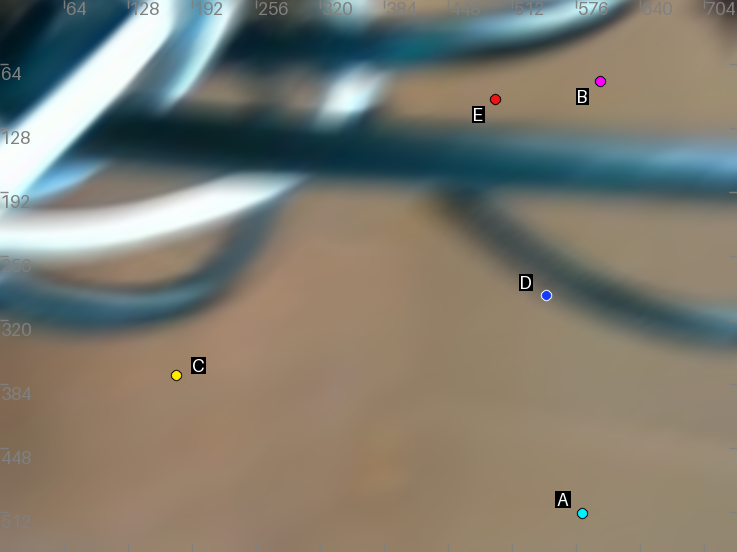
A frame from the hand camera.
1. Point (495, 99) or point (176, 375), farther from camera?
Point (495, 99)
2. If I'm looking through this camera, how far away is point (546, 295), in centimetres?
Around 97.8 cm
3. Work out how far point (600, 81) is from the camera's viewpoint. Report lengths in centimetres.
Around 95.6 cm
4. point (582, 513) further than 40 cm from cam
Yep
